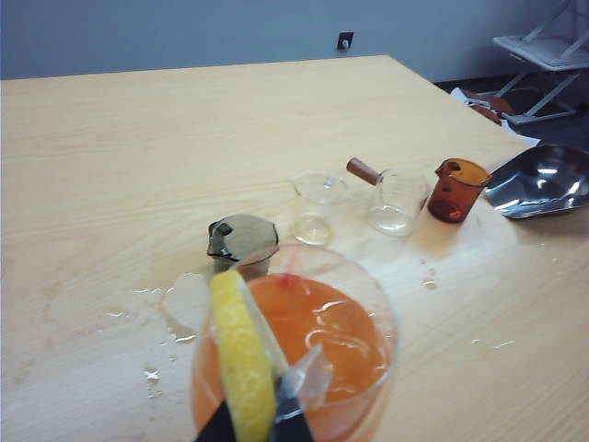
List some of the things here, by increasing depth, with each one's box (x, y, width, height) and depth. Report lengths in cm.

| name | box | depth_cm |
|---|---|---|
| amber glass pitcher | [428, 158, 63, 65] | 48.2 |
| metal scoop | [486, 145, 103, 73] | 60.3 |

